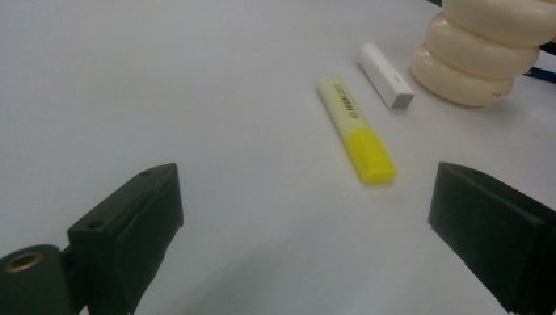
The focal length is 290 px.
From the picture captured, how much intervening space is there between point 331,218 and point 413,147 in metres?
0.108

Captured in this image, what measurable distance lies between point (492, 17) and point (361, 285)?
0.241m

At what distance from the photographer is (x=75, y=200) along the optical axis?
14.9cm

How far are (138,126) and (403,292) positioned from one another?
0.620 ft

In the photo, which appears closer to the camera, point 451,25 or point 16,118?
point 16,118

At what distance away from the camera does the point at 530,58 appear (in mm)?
250

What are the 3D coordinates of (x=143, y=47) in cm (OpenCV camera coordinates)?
(-12.5, -10.2, 26.4)

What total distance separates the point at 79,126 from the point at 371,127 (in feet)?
0.665

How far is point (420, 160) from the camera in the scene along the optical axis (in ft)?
0.714

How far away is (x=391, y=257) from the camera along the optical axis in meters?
0.156

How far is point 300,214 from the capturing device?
16.6 centimetres

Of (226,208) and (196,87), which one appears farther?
(196,87)

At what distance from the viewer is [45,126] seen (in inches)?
7.07

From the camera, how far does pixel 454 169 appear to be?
8.4 centimetres

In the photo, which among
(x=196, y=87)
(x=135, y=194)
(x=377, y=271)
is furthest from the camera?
(x=196, y=87)

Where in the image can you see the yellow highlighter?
(357, 127)

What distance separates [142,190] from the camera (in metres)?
0.073

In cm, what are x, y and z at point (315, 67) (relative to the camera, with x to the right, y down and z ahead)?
(3.8, -9.3, 29.4)
